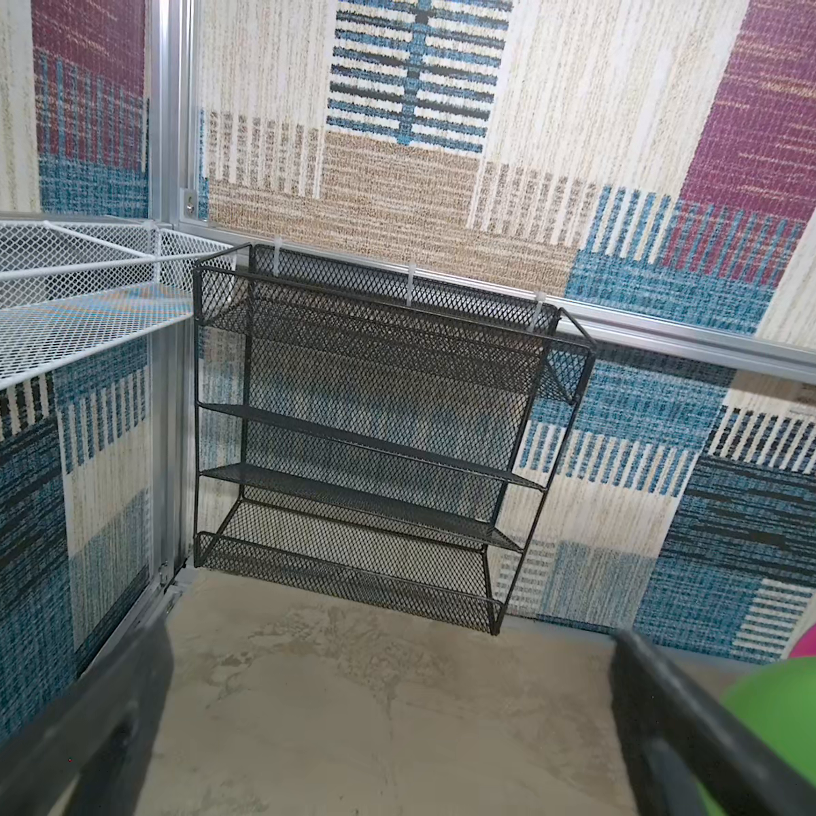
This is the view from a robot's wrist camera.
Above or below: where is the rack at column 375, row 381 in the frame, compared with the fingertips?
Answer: above
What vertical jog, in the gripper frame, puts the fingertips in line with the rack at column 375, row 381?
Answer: 14.0 cm down
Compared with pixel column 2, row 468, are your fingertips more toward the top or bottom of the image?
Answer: bottom
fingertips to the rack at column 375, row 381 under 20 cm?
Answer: no
